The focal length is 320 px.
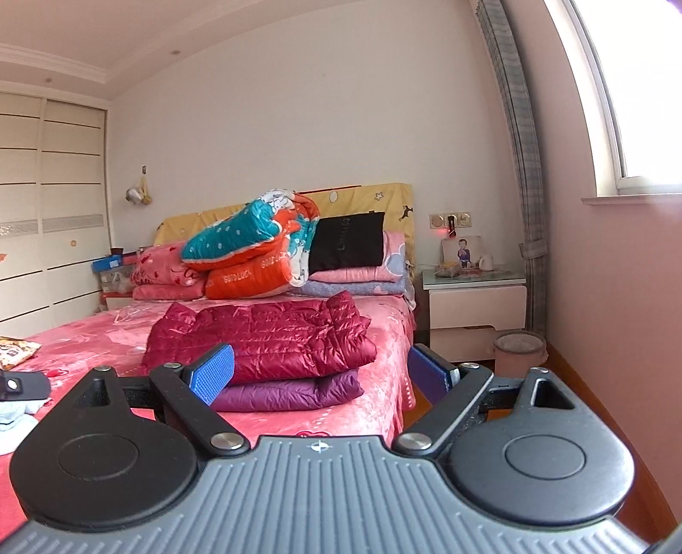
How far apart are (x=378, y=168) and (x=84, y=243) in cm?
245.9

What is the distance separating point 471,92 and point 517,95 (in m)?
0.394

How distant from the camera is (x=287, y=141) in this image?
1.820 meters

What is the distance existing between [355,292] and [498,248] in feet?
2.885

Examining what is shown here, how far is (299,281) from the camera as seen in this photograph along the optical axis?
1385mm

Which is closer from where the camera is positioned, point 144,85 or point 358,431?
point 358,431

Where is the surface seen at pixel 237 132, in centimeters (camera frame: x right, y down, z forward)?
(-69.0, -97.1, 188.9)

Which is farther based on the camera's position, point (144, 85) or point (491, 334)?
point (144, 85)

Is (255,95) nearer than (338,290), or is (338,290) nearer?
(338,290)

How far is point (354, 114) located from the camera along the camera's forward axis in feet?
5.522

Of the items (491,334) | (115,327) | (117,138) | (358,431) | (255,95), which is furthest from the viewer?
(117,138)

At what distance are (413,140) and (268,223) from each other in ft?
3.137

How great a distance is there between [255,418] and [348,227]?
3.708ft

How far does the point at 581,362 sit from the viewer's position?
104.1 centimetres

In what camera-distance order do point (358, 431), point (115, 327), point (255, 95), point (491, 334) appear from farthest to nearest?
1. point (255, 95)
2. point (491, 334)
3. point (115, 327)
4. point (358, 431)

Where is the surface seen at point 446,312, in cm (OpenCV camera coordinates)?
(48.4, 16.4, 140.1)

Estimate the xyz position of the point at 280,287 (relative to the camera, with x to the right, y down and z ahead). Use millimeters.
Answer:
(-266, 48, 1375)

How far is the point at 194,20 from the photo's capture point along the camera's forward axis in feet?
4.872

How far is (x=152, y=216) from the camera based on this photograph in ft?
7.236

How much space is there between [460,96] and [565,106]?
734 mm

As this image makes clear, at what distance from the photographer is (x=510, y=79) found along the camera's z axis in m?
1.130

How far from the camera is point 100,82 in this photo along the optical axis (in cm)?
172.9

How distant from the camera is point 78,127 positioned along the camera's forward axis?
1.868 meters
